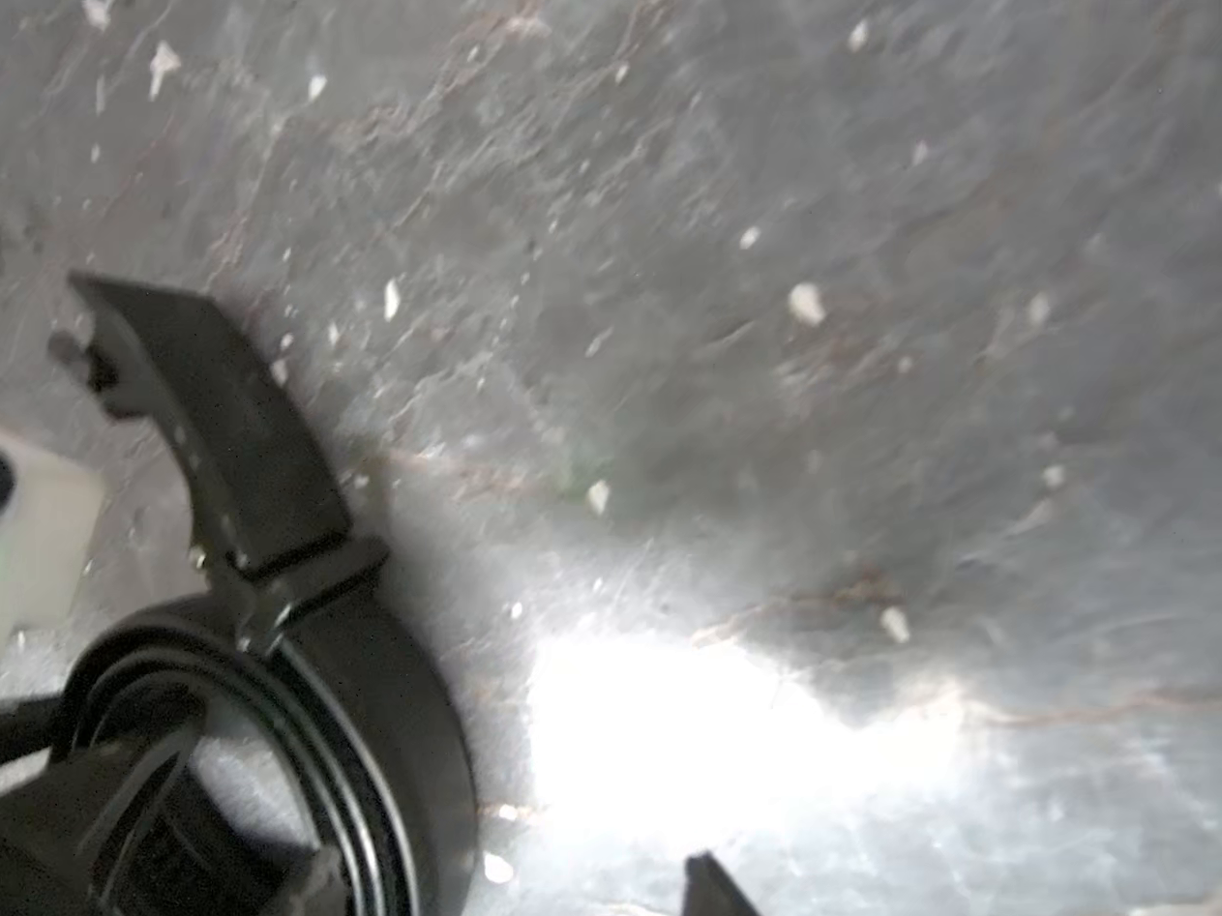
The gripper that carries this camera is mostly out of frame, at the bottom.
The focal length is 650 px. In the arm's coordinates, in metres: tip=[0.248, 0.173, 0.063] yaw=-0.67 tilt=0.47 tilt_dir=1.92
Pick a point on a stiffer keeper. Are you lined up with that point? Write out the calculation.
Stiffer keeper: pixel (306, 563)
Where the gripper would land: (627, 703)
Error right in the image ≈ -0.064 m
Error up in the image ≈ 0.030 m
Image right, in the arm's axes = (cos(yaw), sin(yaw)) = (cos(-0.67), sin(-0.67)) = (0.784, -0.621)
Image up, in the arm's axes = (-sin(yaw), cos(yaw)) = (0.621, 0.784)
Move = error right × image right + error up × image up = -0.064 × (0.784, -0.621) + 0.030 × (0.621, 0.784) = (-0.032, 0.063) m
Goal = tip + move = (0.248, 0.173) + (-0.032, 0.063) = (0.216, 0.236) m
Length of the move = √((-0.032)² + 0.063²) = 0.071 m
Lined up (within 0.02 m)? 0.071 ≥ 0.02, so no
